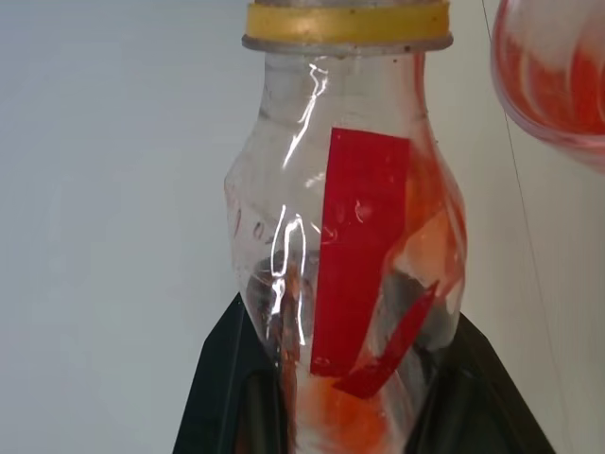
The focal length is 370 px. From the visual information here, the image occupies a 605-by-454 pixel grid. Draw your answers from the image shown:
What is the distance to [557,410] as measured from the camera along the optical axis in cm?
22.7

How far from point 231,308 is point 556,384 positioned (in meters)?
0.246

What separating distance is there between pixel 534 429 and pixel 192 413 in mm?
54

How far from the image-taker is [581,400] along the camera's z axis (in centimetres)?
21.6

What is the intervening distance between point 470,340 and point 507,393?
0.037ft

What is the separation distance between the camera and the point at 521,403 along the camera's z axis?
0.061m

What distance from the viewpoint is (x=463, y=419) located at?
0.063m

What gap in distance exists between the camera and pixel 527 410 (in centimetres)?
6.0

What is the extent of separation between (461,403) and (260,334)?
0.122 feet

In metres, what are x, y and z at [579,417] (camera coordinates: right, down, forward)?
(0.163, 0.111, 0.216)

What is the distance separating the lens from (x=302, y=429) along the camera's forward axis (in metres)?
0.065

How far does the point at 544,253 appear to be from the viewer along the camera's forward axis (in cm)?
24.4

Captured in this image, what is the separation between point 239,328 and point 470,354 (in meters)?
0.043

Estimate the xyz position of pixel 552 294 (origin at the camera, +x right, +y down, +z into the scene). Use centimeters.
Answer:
(16.1, 4.2, 23.7)

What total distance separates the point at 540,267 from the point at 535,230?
25 millimetres

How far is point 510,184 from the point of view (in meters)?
0.263

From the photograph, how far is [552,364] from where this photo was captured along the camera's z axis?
0.762 ft

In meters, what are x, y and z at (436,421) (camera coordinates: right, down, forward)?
(0.024, 0.034, 0.066)
